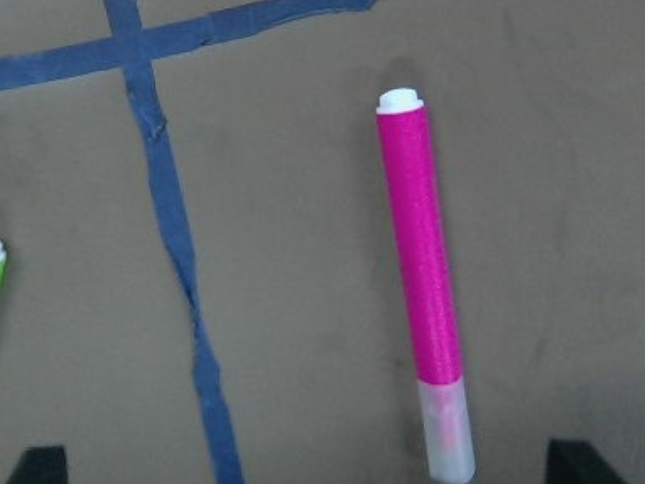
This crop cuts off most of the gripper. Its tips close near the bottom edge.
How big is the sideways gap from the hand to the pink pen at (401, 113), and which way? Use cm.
right: 3.6
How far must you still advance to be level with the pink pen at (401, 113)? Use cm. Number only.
9.0
